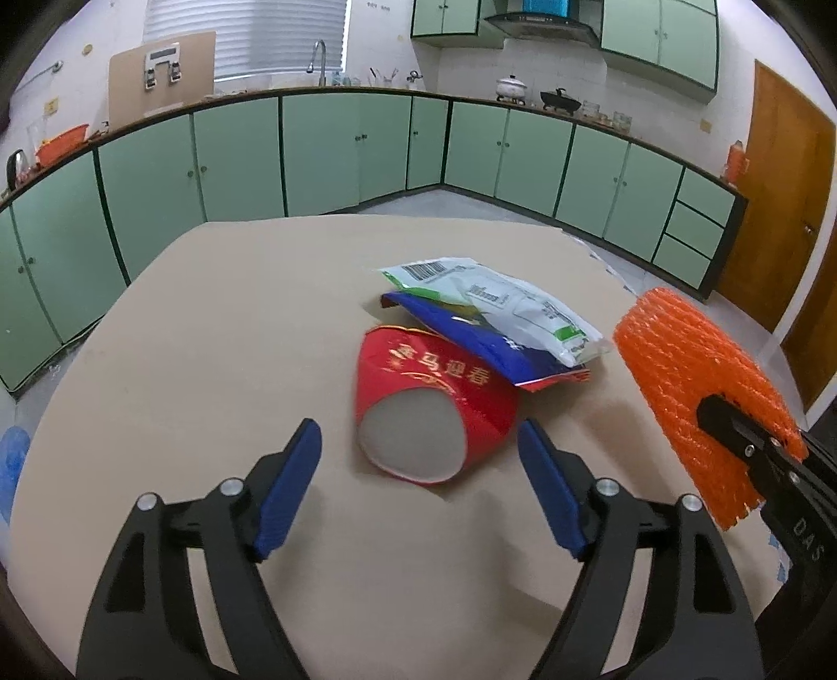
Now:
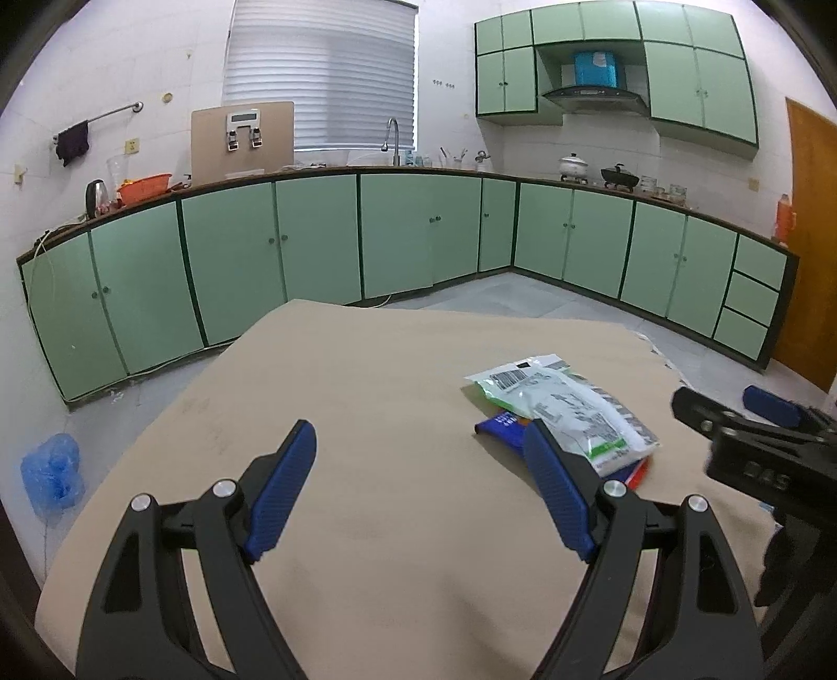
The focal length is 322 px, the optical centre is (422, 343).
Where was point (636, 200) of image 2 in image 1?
[576, 123]
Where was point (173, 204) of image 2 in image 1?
[90, 154]
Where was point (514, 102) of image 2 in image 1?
[453, 25]
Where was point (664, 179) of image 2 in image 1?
[607, 107]
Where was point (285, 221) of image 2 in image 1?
[203, 152]
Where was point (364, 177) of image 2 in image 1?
[286, 98]
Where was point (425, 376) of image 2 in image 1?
[334, 280]
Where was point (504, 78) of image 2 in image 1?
[444, 2]
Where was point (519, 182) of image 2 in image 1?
[452, 100]
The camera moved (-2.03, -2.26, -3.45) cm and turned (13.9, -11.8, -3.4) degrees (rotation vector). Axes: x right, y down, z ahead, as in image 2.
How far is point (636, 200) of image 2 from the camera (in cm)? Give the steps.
In image 1: (576, 123)
Lens distortion: too large to triangulate
Depth by eye ~ 155.9 cm
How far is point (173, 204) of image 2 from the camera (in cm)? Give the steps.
In image 1: (90, 154)
Lens distortion: too large to triangulate
Depth by eye ~ 92.8 cm
